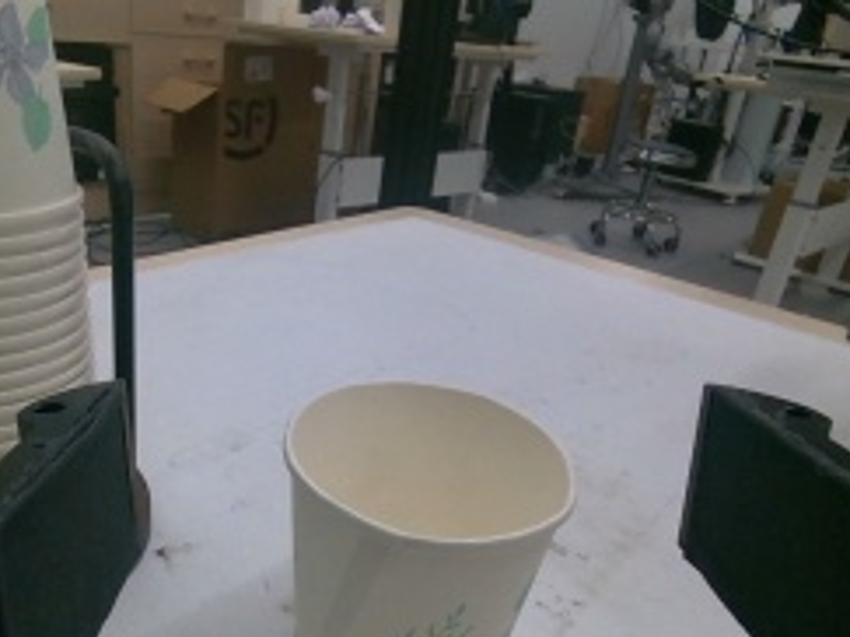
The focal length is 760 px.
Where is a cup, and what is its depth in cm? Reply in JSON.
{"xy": [428, 565], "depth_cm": 15.6}
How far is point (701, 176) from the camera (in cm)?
434.4
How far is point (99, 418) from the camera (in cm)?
9.1
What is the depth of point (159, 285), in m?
0.497
